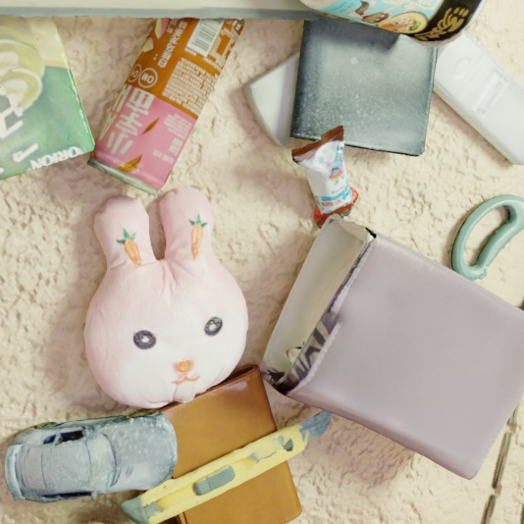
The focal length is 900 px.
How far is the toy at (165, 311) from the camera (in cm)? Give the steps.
Edges: (165, 193), (165, 406)
Actual size ≈ 15.7 cm
Apparent size = 406 - 193 = 213 px
Distance = focal length · actual size / apparent size = 900 · 15.7 / 213 = 66.3 cm
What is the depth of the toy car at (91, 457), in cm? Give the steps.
Edges: (4, 468), (177, 448)
Actual size ≈ 12.4 cm
Apparent size = √((177 - 4)² + (468 - 448)²) = 174 px
Distance = focal length · actual size / apparent size = 900 · 12.4 / 174 = 64.1 cm
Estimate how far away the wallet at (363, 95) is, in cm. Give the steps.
Edges: (296, 75), (431, 96)
Actual size ≈ 10.7 cm
Apparent size = √((431 - 296)² + (96 - 75)²) = 137 px
Distance = focal length · actual size / apparent size = 900 · 10.7 / 137 = 70.3 cm
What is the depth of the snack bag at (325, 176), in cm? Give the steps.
Edges: (316, 140), (344, 215)
Actual size ≈ 6.2 cm
Apparent size = √((344 - 316)² + (215 - 140)²) = 80 px
Distance = focal length · actual size / apparent size = 900 · 6.2 / 80 = 69.8 cm
